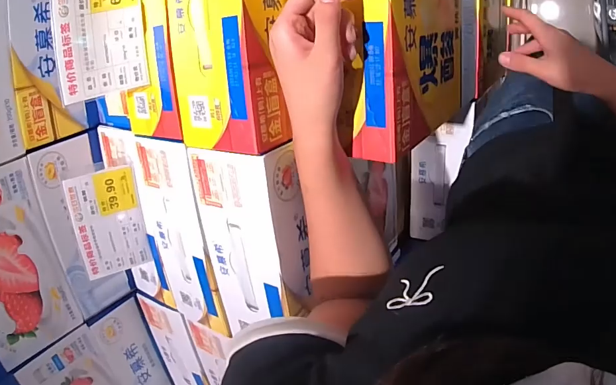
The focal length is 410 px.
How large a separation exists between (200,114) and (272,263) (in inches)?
6.44

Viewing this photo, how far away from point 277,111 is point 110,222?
296 mm

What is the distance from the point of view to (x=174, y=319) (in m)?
0.59

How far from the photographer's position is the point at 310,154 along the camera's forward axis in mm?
334

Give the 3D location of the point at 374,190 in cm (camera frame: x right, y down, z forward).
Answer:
(9.4, -0.3, 58.0)

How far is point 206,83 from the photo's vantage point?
1.199 ft

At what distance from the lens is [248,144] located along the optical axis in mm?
360

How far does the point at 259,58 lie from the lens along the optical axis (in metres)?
0.33

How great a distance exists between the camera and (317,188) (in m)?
0.35

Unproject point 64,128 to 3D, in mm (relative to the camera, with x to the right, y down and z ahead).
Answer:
(-340, -75, 487)

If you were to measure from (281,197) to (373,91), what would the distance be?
0.14m

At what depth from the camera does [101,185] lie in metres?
0.48

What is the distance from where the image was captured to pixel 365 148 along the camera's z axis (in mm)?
357

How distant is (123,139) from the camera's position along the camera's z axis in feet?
1.62

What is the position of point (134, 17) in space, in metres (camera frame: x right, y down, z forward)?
(-0.195, -0.178, 0.382)
